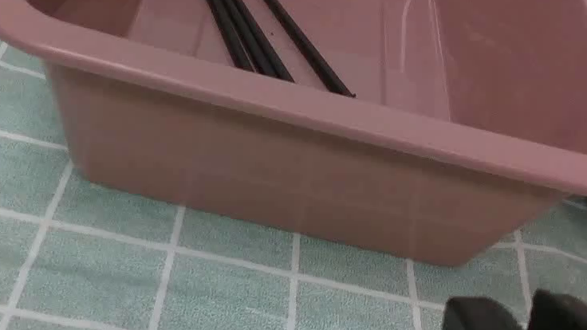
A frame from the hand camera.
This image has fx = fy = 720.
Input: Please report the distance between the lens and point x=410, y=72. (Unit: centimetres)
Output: Approximately 38.0 centimetres.
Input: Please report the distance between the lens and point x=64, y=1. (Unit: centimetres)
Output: Approximately 25.4 centimetres.
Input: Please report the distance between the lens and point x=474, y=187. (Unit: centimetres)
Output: Approximately 23.4 centimetres.
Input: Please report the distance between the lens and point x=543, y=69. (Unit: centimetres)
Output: Approximately 30.7 centimetres.
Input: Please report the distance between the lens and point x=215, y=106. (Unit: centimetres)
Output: Approximately 21.2 centimetres.
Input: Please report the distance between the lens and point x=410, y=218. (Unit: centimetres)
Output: Approximately 25.8 centimetres.
